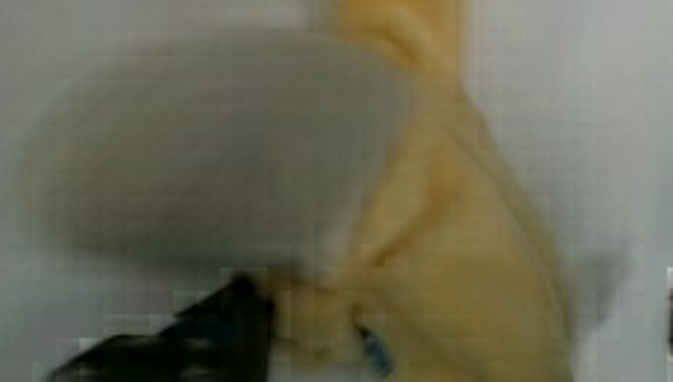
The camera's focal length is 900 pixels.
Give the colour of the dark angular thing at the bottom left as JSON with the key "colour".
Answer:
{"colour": "black"}
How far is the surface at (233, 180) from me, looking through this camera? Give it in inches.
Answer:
6.5 inches
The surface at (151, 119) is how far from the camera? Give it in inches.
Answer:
6.4 inches
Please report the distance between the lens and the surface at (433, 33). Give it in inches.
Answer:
6.5 inches
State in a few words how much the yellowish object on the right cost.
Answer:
Can't tell from the photo
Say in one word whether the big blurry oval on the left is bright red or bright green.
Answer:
Grey
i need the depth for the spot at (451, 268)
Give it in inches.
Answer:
6.7 inches
